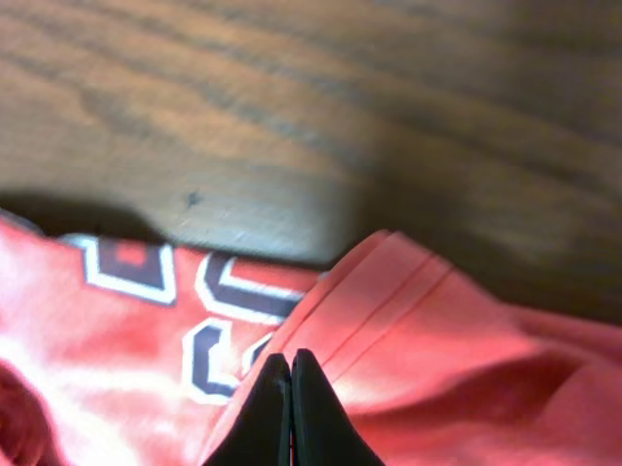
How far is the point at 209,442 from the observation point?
14.0 centimetres

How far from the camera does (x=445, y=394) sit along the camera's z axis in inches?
5.19

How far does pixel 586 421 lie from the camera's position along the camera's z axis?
12.4cm

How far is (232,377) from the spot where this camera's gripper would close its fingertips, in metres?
0.047

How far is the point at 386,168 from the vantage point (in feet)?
0.440

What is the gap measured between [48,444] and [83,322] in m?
0.053

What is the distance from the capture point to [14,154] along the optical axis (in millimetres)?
148

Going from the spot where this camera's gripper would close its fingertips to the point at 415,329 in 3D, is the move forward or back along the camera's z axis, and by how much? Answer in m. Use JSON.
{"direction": "forward", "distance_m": 0.036}

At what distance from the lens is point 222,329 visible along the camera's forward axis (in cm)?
13.4

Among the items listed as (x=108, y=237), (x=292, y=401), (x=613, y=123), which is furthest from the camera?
(x=108, y=237)

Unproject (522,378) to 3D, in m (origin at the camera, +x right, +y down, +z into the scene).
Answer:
(0.063, 0.044, 0.129)

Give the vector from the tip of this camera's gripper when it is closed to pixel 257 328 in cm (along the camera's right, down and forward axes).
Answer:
(-1.2, -0.4, 3.9)

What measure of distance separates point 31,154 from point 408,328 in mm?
145

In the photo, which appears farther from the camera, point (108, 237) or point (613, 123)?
point (108, 237)

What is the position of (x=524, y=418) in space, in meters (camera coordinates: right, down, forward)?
(0.063, 0.055, 0.128)

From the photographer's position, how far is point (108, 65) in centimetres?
14.0

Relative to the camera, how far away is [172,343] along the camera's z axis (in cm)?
13.4

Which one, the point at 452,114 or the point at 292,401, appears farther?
the point at 452,114

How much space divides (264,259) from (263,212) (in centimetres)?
1.6

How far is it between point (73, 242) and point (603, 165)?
0.165 metres

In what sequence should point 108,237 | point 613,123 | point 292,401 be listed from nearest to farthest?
point 292,401 < point 613,123 < point 108,237

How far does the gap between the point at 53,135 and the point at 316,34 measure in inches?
3.90

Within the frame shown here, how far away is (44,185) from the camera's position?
148 mm

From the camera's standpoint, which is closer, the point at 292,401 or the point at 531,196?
the point at 292,401

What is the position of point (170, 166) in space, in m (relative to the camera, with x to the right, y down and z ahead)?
(-0.048, -0.023, 0.142)

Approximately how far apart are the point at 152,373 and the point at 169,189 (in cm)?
6.1

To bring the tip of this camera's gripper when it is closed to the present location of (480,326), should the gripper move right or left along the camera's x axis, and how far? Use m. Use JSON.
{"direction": "right", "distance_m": 0.057}
